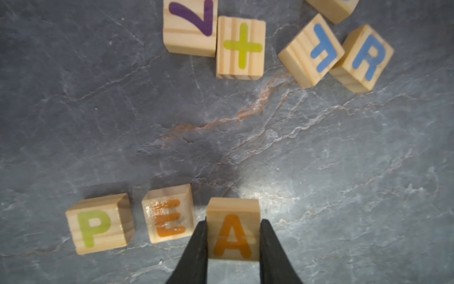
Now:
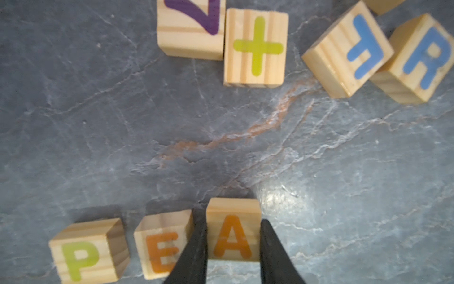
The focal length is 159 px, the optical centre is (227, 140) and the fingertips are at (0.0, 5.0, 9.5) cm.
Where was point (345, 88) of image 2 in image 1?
[310, 79]
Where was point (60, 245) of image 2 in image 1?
[76, 214]
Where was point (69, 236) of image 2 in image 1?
[83, 206]
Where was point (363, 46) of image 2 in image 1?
[322, 47]
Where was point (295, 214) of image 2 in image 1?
[277, 185]
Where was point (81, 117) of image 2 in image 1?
[94, 104]
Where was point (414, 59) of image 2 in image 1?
[359, 57]
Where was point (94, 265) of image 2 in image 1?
[106, 231]
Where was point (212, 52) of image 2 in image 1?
[207, 50]
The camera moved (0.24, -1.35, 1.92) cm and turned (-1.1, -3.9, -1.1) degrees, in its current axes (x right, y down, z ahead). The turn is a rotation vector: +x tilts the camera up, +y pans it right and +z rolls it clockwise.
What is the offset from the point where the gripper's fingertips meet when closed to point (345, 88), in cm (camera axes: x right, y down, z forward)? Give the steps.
Same point in image 1: (310, 79)
Lens distortion: small
With the camera's turn undone = (310, 79) rotated by (1.1, 3.9, 1.1) degrees = (326, 75)
Parallax in x = 326 - 345 = -19 px
Pixels from centre = 326 - 227 = 99 px
Depth = (focal length · move right - pixels from centre · move ahead) / parallax = (159 · 0.24 - 99 · 1.92) / (-19) = (38.16 - 190.08) / (-19) = -151.92 / (-19) = 8.0 cm
Right of the camera ≈ 5.9 cm
Down from the camera ≈ -2.4 cm
Offset = (right, down, depth) - fingertips = (5.9, -2.4, 8.0) - (0.0, 5.0, 9.5) = (5.9, -7.4, -1.5) cm
Is that point where the fingertips would close? no
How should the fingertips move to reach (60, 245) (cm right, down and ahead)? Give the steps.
Same point in image 1: (76, 214)
Lens distortion: small
With the camera's turn undone = (76, 214) rotated by (1.1, 3.9, 1.1) degrees = (95, 204)
Parallax in y = 204 - 245 = -41 px
Pixels from centre = 204 - 140 = 64 px
Depth = (focal length · move down - pixels from centre · move ahead) / parallax = (159 · (-1.35) - 64 · 1.92) / (-41) = (-214.65 - 122.88) / (-41) = -337.53 / (-41) = 8.2 cm
Right of the camera ≈ -8.7 cm
Down from the camera ≈ 5.1 cm
Offset = (right, down, depth) - fingertips = (-8.7, 5.1, 8.2) - (0.0, 5.0, 9.5) = (-8.7, 0.1, -1.3) cm
Is that point where the fingertips would close? no
